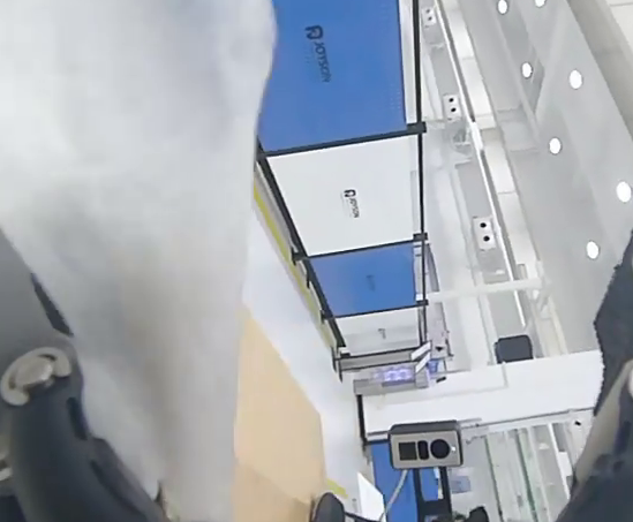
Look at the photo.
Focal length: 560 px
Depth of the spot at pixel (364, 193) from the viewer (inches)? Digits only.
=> 145.7
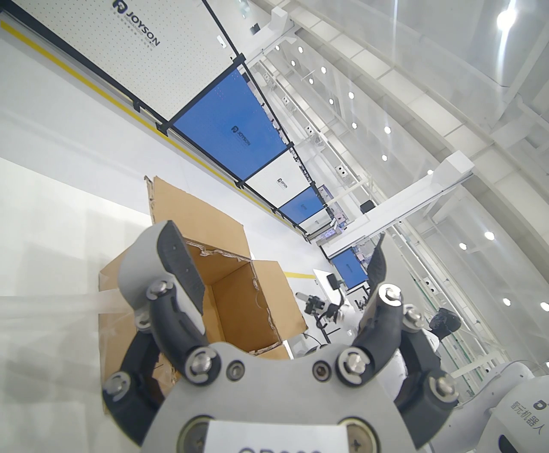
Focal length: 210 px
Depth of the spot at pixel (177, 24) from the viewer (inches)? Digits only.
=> 60.5
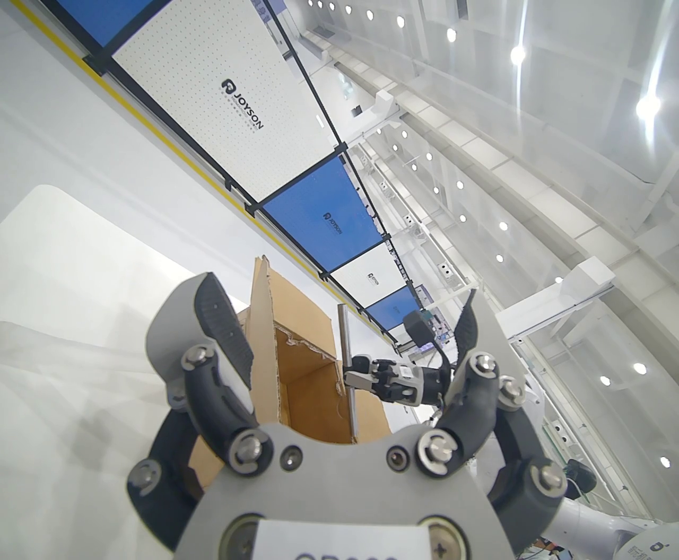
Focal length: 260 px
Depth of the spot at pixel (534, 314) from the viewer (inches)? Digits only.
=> 250.3
